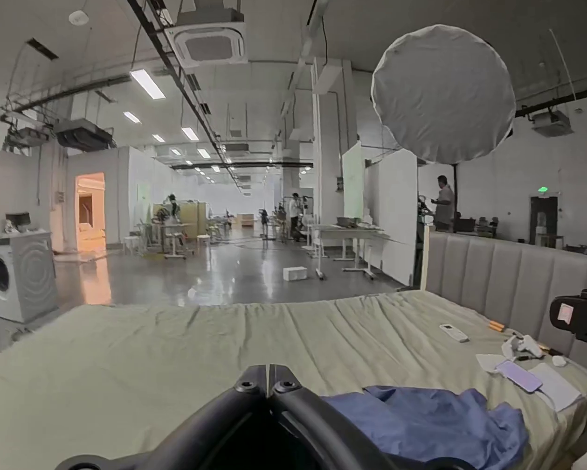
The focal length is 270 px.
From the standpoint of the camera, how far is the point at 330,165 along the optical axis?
6423mm

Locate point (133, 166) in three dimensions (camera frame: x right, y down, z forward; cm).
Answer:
(-448.0, -201.8, 647.0)

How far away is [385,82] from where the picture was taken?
1.300 metres

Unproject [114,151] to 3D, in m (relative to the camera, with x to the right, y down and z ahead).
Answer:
(-5.062, -2.504, 6.256)

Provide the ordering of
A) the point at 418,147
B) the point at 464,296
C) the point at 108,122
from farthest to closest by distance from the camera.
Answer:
the point at 108,122
the point at 418,147
the point at 464,296

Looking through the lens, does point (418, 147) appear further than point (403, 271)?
No

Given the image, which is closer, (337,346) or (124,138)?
(337,346)

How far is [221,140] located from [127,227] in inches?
161.49

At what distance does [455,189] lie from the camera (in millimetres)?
1701

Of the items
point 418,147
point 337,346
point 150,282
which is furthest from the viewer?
point 150,282

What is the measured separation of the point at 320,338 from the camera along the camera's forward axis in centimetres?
90.1

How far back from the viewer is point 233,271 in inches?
169.61

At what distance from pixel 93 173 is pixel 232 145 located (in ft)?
14.406

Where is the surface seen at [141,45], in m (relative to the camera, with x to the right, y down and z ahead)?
(-3.241, -4.369, 4.320)

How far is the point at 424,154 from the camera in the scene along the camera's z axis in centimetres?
150.5

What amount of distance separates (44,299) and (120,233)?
514.3cm

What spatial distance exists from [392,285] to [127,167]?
7081 millimetres

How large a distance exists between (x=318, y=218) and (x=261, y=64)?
4.552 metres

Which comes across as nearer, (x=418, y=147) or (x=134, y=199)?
(x=418, y=147)

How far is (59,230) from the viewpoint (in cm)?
557.1

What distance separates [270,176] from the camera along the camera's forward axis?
8137mm

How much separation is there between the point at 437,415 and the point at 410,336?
44.1 centimetres

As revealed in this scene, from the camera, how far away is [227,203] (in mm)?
7855
